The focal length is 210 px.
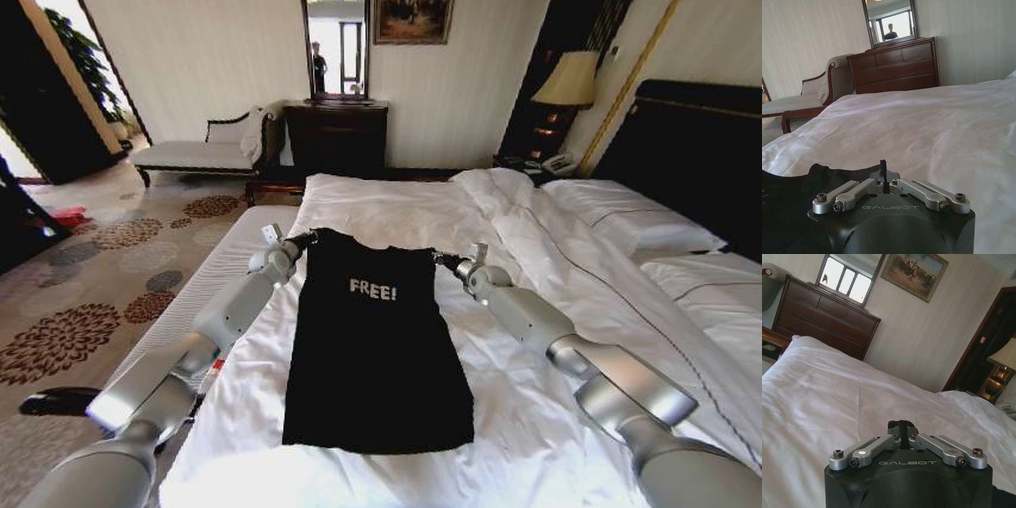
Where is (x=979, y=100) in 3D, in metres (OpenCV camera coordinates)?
(0.344, -0.102, 0.820)

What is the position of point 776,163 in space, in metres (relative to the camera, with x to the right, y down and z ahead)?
(-0.360, 0.116, 0.633)

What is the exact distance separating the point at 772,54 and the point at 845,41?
1.472 m

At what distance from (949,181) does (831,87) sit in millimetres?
2557

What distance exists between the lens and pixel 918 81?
2.642 metres

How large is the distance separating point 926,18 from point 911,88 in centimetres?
97.7

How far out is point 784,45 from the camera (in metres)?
3.439

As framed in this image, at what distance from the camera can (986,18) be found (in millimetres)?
2623

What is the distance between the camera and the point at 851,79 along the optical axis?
3.135m

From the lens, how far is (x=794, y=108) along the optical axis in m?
3.007

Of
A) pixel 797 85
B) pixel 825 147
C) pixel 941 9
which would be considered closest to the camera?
pixel 825 147

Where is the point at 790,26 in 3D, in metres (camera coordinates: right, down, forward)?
(-1.618, -1.651, 3.277)

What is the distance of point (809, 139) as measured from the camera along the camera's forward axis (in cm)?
75.3

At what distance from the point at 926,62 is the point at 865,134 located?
6.799 feet

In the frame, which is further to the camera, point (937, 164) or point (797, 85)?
point (797, 85)

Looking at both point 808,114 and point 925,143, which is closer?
point 925,143

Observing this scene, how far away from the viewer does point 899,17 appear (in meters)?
2.819

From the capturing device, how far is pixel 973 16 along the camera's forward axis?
2.645m

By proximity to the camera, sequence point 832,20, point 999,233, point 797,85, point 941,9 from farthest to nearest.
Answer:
point 797,85, point 832,20, point 941,9, point 999,233

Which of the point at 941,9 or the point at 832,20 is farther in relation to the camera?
the point at 832,20

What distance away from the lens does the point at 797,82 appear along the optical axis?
365.9cm

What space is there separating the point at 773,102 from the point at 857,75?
167.2cm

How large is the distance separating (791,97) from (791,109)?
0.563 metres
